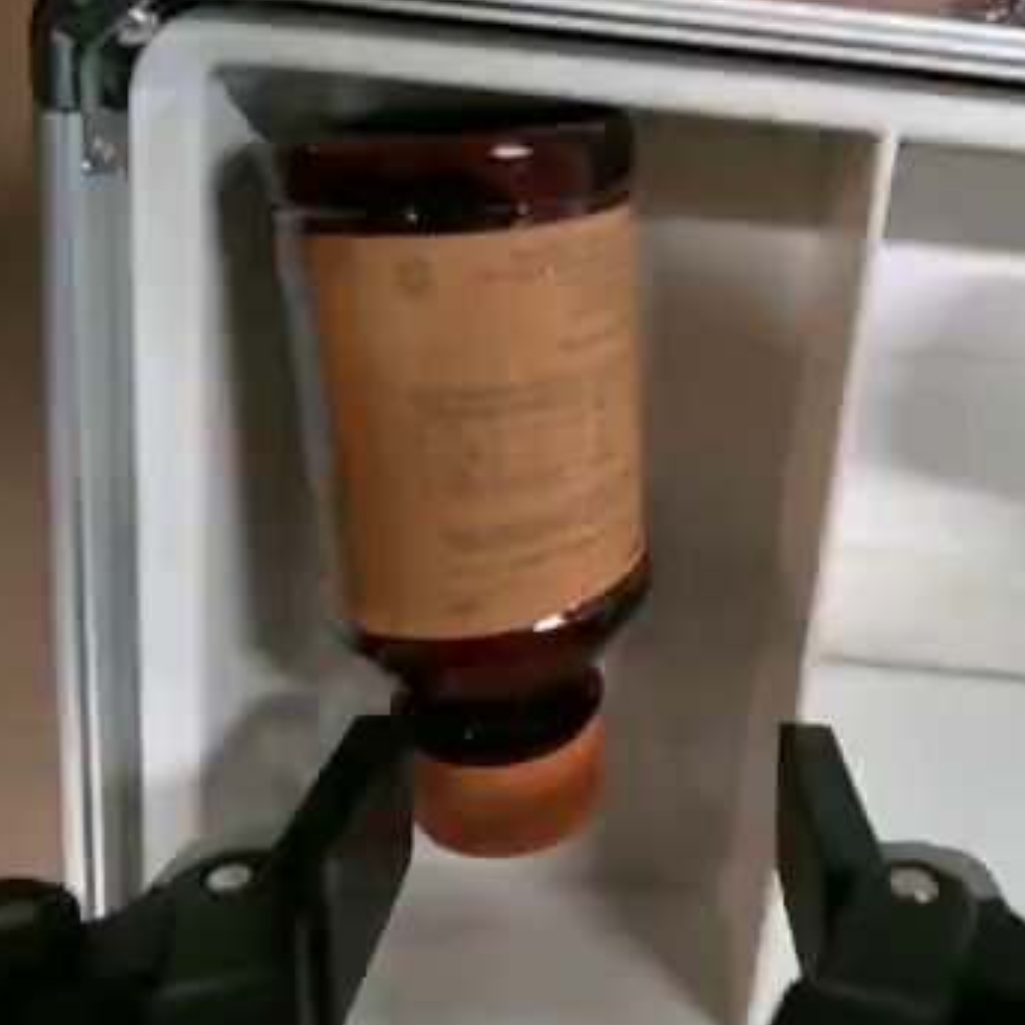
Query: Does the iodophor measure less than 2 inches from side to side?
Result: yep
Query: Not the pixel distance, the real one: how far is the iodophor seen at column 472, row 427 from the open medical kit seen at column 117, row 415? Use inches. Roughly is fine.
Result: 2 inches
